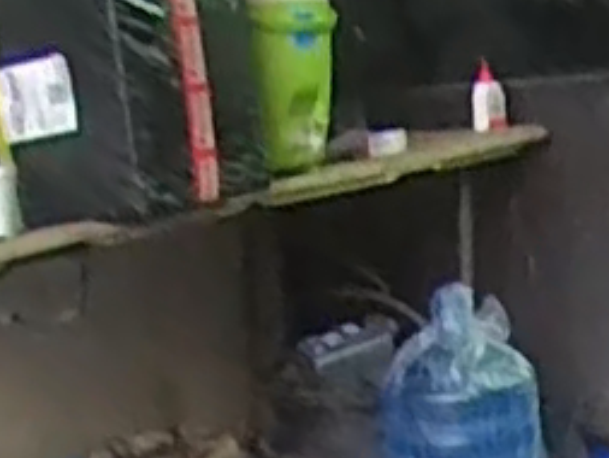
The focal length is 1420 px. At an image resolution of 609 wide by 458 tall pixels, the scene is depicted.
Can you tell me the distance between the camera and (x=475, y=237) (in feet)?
8.93

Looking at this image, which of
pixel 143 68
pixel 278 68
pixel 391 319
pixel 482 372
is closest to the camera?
pixel 143 68

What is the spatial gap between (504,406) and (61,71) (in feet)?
3.22

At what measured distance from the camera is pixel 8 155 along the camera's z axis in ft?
6.02

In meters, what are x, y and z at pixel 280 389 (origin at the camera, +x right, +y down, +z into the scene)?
(-0.044, 0.294, 2.604)

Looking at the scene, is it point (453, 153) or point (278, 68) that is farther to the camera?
point (453, 153)

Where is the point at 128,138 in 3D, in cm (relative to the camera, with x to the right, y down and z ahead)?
(-22.7, -11.7, 183.3)

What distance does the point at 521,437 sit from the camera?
2.36m

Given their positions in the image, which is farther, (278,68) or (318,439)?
(318,439)

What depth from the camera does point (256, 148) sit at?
1.98 meters

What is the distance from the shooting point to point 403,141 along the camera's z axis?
250.1 centimetres

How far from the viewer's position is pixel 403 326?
106.20 inches

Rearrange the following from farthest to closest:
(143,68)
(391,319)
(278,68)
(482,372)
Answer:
(391,319), (482,372), (278,68), (143,68)

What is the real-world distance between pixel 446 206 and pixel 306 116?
0.68 m

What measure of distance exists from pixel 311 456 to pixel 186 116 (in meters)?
0.89

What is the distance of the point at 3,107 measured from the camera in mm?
1815

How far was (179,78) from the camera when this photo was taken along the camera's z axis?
181.8cm

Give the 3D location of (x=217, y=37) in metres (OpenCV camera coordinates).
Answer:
(-0.116, -0.256, 1.909)

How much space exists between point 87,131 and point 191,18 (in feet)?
0.65

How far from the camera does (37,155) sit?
185.8 cm

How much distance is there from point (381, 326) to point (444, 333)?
324 millimetres

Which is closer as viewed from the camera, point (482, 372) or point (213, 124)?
point (213, 124)

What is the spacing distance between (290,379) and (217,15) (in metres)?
0.91
